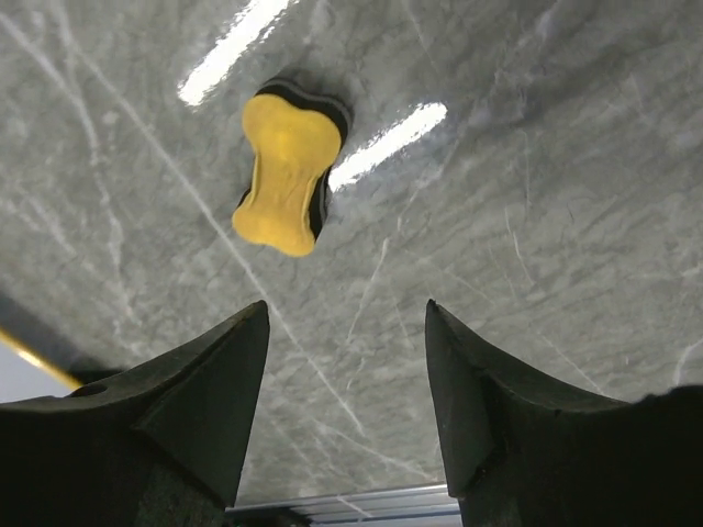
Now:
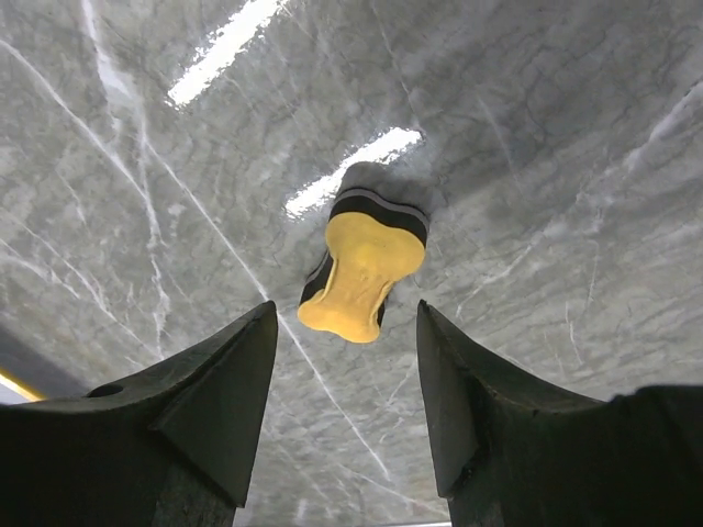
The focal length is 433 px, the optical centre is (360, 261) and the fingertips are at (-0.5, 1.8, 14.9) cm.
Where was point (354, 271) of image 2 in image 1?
[277, 167]
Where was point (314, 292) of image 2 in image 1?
[244, 197]
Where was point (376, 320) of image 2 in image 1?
[308, 225]
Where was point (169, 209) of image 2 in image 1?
[104, 117]
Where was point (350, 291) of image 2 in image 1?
[278, 192]
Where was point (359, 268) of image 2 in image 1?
[282, 163]
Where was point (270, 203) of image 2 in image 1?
[197, 104]
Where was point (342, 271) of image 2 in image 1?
[265, 168]
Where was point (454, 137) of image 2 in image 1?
[361, 11]
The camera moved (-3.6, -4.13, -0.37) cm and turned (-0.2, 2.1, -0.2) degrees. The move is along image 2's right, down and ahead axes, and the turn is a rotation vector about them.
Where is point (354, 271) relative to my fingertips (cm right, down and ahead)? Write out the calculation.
Same point in image 1: (277, 167)
Lens distortion: small
Without the rotation = (277, 167) rotated by (0.2, -2.1, 0.2) degrees = (261, 164)
Disparity in y = 164 - 271 = -107 px
Pixels from centre = 164 - 261 = -97 px
Depth = (focal length · move down - pixels from centre · move ahead) / disparity = (433 · (-4.13) - (-97) · (-0.37)) / (-107) = (-1788.29 - 35.89) / (-107) = -1824.18 / (-107) = 17.0 cm
Right of the camera = (x - centre x) · depth / focal length = (354 - 360) · 17.0 / 433 = -0.2 cm
Down from the camera = (y - centre y) · depth / focal length = (271 - 261) · 17.0 / 433 = 0.4 cm
From the fingertips = (right, down, depth) - fingertips = (-0.2, 0.4, 17.0) - (-0.5, 1.8, 14.9) = (0.3, -1.4, 2.1) cm
Between the fingers? no
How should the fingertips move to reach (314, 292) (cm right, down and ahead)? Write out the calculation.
Same point in image 1: (244, 197)
Lens distortion: small
Without the rotation = (244, 197) rotated by (0.2, -2.1, 0.2) degrees = (227, 194)
Disparity in y = 194 - 292 = -98 px
Pixels from centre = 194 - 261 = -67 px
Depth = (focal length · move down - pixels from centre · move ahead) / disparity = (433 · (-4.13) - (-67) · (-0.37)) / (-98) = (-1788.29 - 24.79) / (-98) = -1813.08 / (-98) = 18.5 cm
Right of the camera = (x - centre x) · depth / focal length = (314 - 360) · 18.5 / 433 = -2.0 cm
Down from the camera = (y - centre y) · depth / focal length = (292 - 261) · 18.5 / 433 = 1.3 cm
From the fingertips = (right, down, depth) - fingertips = (-2.0, 1.3, 18.5) - (-0.5, 1.8, 14.9) = (-1.5, -0.5, 3.6) cm
Between the fingers? no
